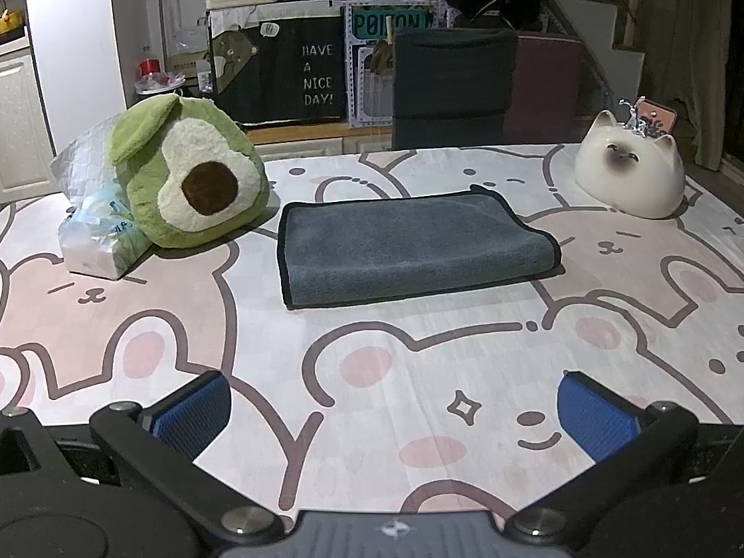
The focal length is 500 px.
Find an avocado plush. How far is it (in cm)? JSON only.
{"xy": [190, 178], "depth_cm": 52.5}
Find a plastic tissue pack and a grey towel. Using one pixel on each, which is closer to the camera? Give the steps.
Plastic tissue pack: at (93, 234), depth ~ 47.7 cm
Grey towel: at (409, 244), depth ~ 55.8 cm
Comparison: 47.7 < 55.8
Answer: plastic tissue pack
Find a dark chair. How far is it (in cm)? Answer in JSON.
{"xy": [452, 88], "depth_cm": 135.7}
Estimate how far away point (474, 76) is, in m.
1.354
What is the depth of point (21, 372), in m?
0.381
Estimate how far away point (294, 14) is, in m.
1.953
